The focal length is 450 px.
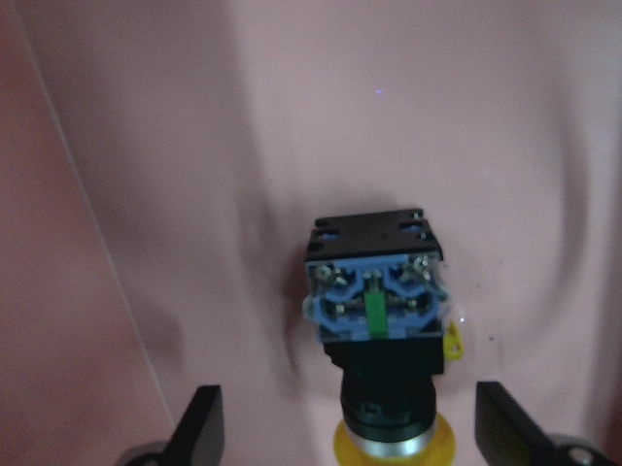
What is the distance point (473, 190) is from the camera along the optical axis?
0.130 metres

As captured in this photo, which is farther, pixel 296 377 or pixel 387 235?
pixel 296 377

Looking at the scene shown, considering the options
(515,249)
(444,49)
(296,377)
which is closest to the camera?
(444,49)

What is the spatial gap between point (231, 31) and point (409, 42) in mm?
46

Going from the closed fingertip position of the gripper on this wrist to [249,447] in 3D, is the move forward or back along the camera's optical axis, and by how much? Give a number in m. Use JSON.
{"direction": "forward", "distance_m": 0.021}

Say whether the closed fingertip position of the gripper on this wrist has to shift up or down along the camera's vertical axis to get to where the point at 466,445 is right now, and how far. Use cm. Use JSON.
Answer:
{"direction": "down", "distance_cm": 2.2}

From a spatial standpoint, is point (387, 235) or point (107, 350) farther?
point (107, 350)

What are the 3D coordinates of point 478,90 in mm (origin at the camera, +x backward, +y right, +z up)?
(-119, 44, 38)

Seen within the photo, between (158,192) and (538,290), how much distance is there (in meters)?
0.122

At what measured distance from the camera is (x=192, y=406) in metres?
0.132

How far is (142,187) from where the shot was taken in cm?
13.8

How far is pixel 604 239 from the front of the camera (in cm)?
13.3

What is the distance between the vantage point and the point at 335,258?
11.2cm

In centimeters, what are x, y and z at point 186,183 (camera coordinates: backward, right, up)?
(-13.6, -3.8, 1.5)

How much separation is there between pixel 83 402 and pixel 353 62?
125 mm

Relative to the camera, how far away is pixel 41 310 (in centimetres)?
12.2

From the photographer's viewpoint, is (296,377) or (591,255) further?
(296,377)

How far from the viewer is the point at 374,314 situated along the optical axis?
11.6 cm

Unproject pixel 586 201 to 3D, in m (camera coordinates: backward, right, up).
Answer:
(-0.128, 0.078, 0.010)

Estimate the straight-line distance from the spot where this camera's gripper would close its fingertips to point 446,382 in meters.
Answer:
0.036

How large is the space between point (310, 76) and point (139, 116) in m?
0.050

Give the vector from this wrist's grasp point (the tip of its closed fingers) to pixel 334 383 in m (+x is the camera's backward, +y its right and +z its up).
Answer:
(-0.003, -0.004, 0.003)

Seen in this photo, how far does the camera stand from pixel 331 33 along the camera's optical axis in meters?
0.116

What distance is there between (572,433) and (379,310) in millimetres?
106

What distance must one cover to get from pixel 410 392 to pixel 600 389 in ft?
0.254

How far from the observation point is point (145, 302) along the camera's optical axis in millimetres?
156

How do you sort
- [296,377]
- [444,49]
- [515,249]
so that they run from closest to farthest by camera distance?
[444,49] → [515,249] → [296,377]
